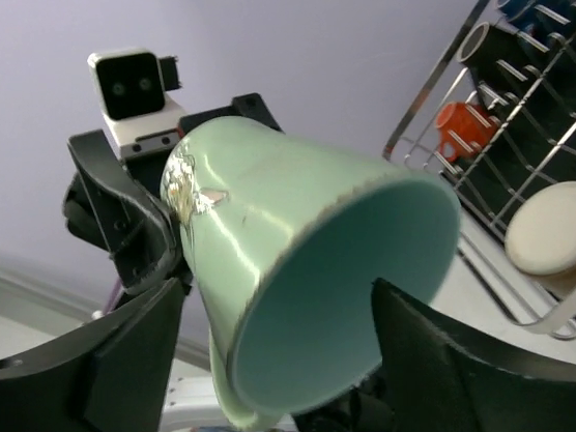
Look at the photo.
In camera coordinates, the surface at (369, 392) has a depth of 20.6 inches.
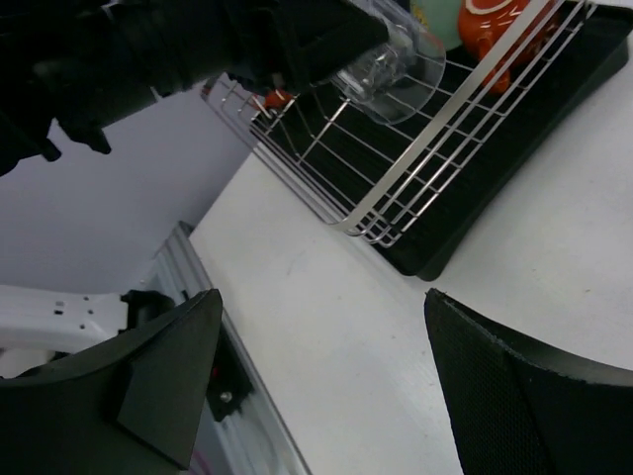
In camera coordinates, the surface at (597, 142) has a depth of 13.5 inches.
